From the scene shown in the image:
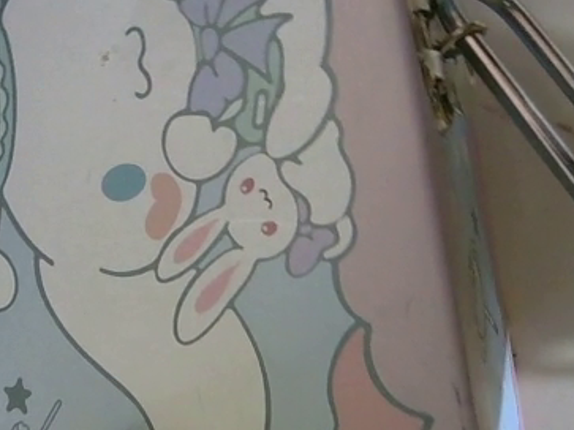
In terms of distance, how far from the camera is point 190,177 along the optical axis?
86mm

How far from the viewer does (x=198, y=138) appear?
8.5 centimetres

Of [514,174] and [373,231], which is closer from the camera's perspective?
[373,231]

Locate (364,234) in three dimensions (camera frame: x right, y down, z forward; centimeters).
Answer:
(1.0, 0.2, 7.6)

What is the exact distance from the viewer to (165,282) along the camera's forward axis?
0.286 ft

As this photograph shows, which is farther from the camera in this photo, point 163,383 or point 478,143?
point 478,143

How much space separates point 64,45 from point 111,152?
19 mm

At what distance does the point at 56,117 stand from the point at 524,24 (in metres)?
0.100

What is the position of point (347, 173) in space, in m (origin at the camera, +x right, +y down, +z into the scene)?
(0.007, -0.005, 0.077)

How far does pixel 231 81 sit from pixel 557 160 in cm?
7.8

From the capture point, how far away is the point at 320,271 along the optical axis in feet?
0.258

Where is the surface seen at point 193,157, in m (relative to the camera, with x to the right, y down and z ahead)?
(-0.013, -0.008, 0.086)

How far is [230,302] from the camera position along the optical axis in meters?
0.083

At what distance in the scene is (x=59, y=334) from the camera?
0.094 meters

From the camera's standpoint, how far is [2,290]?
0.099 m

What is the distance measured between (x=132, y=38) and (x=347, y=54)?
1.28 inches

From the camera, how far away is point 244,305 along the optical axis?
3.25 inches

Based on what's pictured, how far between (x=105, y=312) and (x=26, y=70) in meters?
0.040

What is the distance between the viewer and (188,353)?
0.085 metres
